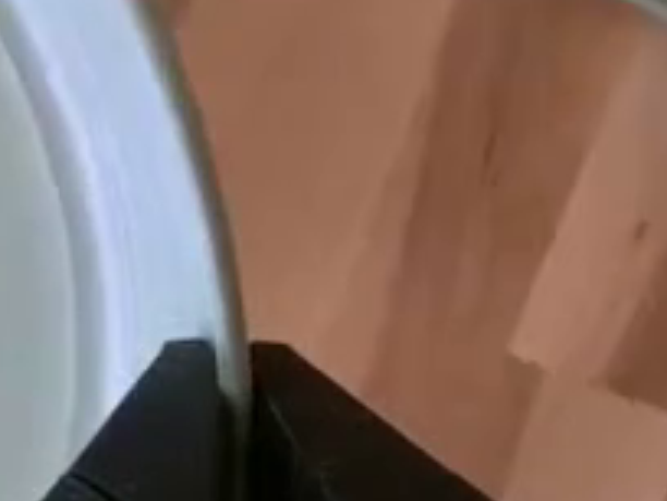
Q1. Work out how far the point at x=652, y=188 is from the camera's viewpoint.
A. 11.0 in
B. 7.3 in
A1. A

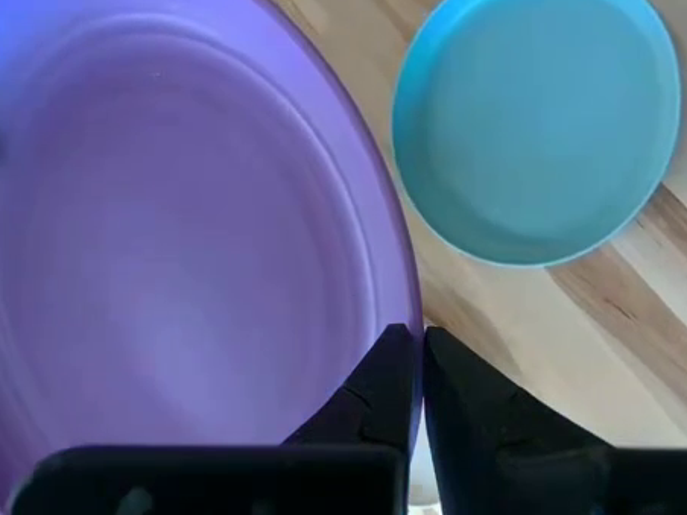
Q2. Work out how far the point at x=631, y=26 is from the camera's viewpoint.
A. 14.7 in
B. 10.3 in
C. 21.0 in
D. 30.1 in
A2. B

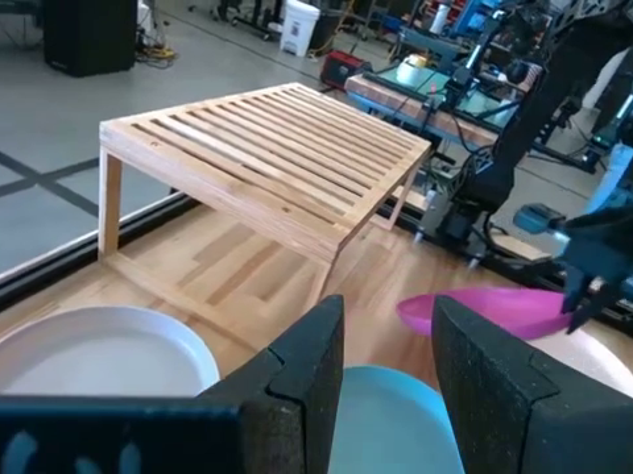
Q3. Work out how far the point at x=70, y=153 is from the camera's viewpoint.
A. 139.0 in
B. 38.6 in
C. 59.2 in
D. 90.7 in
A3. D

